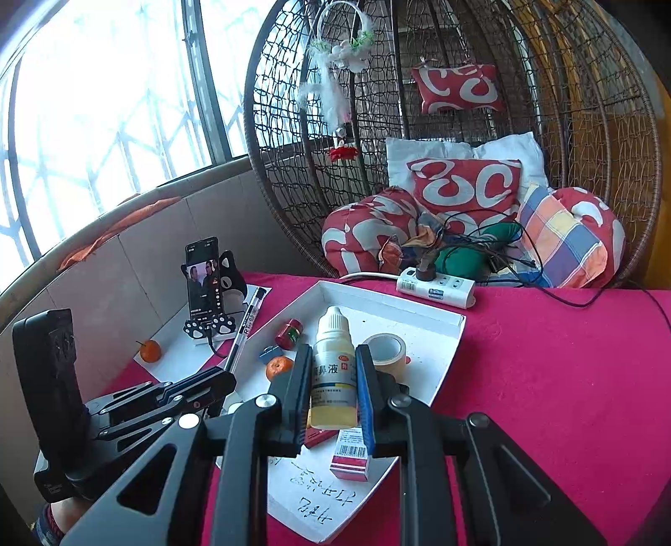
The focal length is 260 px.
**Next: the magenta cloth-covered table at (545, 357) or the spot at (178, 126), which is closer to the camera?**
Pretty sure it's the magenta cloth-covered table at (545, 357).

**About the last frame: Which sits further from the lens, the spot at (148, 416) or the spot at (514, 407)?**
Probably the spot at (514, 407).

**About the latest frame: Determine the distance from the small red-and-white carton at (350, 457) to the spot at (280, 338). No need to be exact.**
Close to 0.21 metres.

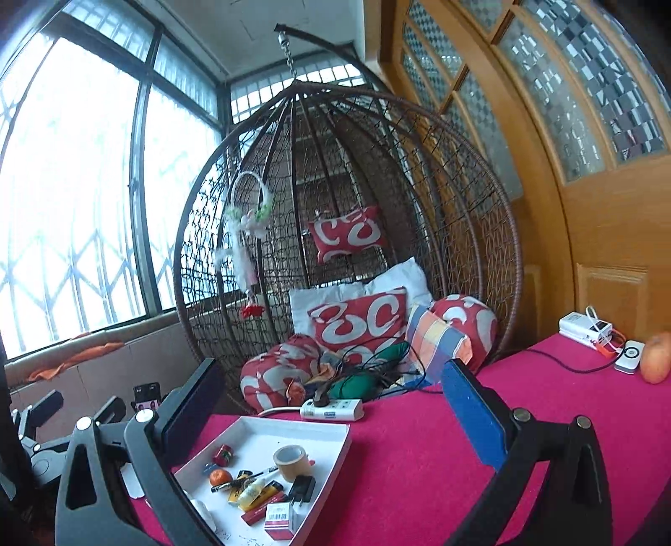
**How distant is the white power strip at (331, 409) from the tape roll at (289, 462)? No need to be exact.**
~0.18 metres

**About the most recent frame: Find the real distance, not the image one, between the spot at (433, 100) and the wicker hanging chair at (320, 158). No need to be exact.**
It comes to 0.60 metres.

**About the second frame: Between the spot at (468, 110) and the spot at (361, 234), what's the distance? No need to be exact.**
I'd say 0.66 metres.

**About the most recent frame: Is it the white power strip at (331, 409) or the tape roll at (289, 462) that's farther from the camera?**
The white power strip is more distant.

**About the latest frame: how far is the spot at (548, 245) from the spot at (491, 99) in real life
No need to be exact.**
Best guess: 0.44 metres.

